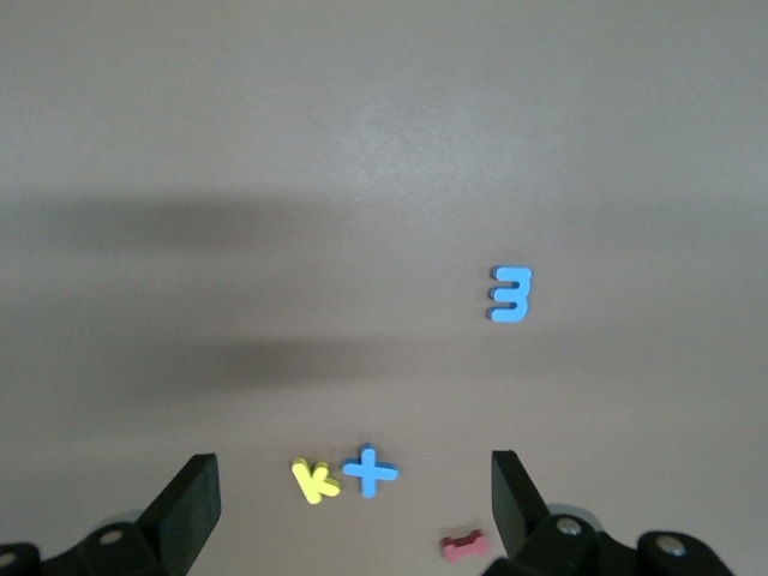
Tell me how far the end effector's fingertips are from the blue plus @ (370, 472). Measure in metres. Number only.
0.163
